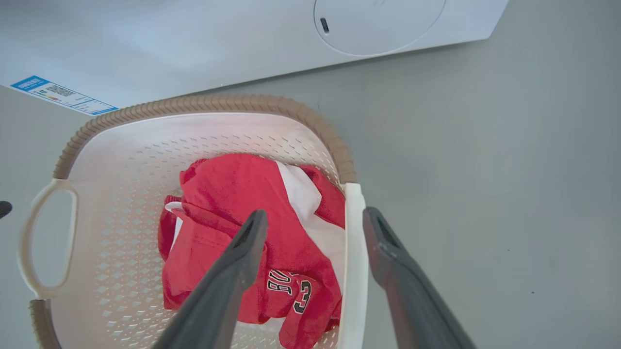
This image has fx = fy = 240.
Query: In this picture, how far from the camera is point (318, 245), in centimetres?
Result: Approximately 21.0 centimetres
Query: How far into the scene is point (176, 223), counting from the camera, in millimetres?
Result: Approximately 293 millimetres
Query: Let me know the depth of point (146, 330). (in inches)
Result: Approximately 10.1 inches
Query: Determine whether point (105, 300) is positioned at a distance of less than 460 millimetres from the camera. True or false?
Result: True
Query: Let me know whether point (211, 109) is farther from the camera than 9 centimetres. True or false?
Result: True
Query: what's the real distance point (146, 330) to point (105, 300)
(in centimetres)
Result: Approximately 5.5 centimetres
